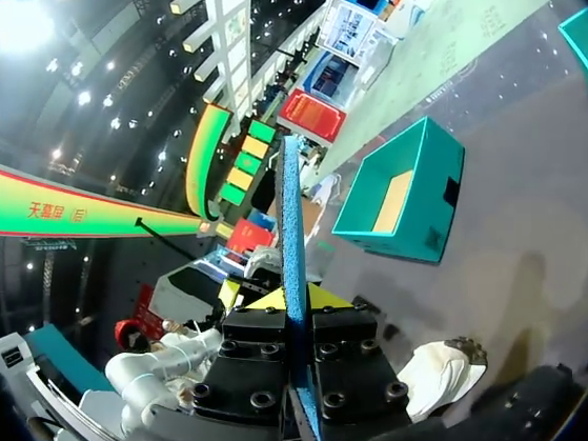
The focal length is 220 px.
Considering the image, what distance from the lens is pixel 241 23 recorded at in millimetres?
5124

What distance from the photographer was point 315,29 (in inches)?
277.37

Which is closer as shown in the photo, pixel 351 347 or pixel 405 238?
pixel 351 347

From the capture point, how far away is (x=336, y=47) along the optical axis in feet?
18.68

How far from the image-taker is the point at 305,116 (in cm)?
716.4

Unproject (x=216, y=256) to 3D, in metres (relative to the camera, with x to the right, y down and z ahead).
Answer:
(-2.685, 1.259, 7.340)

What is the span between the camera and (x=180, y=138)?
6643mm

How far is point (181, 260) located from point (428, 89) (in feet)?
27.31

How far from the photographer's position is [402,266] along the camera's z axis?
20.08 inches

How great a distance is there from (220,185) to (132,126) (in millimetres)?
3936

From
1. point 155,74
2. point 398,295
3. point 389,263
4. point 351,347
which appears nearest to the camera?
point 351,347

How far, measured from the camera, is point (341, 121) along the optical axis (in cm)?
706.8

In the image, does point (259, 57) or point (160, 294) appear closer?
point (160, 294)

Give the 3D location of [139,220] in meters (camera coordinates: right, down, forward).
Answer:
(-5.207, 0.096, 6.226)

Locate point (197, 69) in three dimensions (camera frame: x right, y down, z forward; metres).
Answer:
(-3.072, -4.606, 5.309)

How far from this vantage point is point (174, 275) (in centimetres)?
520.3

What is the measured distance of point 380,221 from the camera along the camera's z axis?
725 mm

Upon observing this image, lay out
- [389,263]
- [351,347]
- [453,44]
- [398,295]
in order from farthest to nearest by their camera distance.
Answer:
[453,44] → [389,263] → [398,295] → [351,347]

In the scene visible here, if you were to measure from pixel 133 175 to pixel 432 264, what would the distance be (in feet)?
24.40

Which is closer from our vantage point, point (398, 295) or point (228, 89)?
point (398, 295)

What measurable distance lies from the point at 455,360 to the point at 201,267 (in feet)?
23.25

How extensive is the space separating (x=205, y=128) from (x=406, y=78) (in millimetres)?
6245

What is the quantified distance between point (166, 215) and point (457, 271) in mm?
8379
